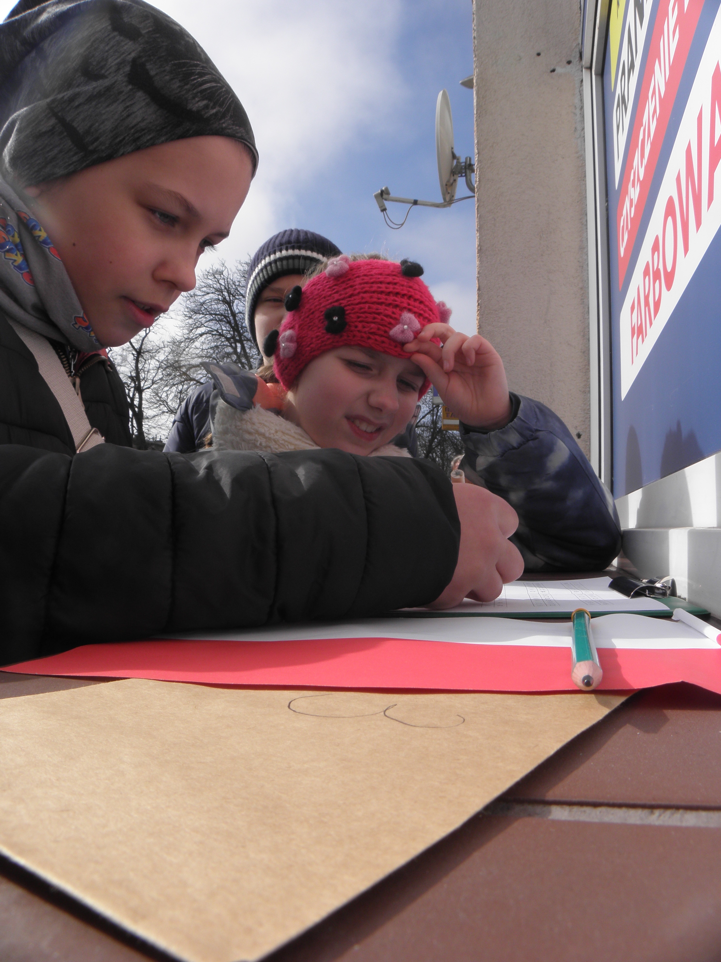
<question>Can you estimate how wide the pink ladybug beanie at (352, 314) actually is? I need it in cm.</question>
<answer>19.4</answer>
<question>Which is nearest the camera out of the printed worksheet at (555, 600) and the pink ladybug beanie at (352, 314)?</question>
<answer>printed worksheet</answer>
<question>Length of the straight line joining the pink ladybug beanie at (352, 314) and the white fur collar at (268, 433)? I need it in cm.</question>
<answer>16.2</answer>
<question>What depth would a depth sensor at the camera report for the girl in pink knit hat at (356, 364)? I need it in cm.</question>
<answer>91.1</answer>
